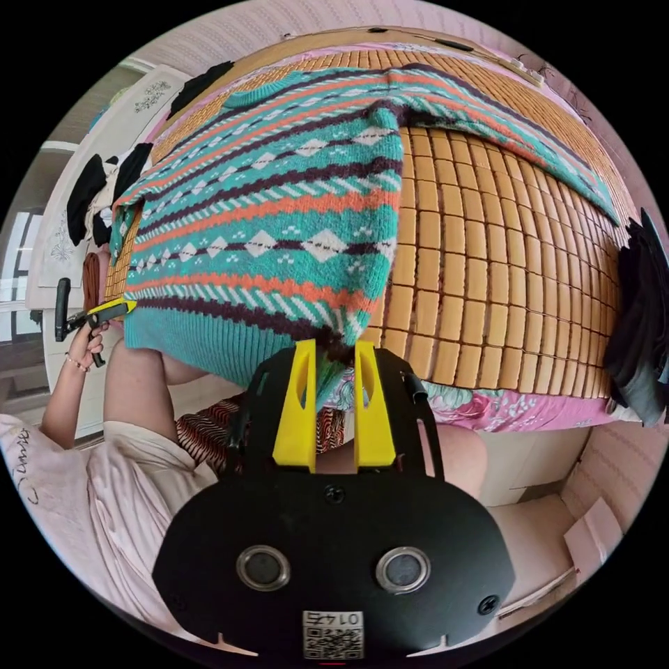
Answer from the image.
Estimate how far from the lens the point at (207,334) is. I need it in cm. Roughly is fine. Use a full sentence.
From the look of it, the point at (207,334) is 17 cm from the camera.
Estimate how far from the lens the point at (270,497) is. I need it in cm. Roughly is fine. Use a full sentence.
From the look of it, the point at (270,497) is 4 cm from the camera.
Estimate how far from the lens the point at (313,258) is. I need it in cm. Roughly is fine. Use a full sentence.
From the look of it, the point at (313,258) is 14 cm from the camera.
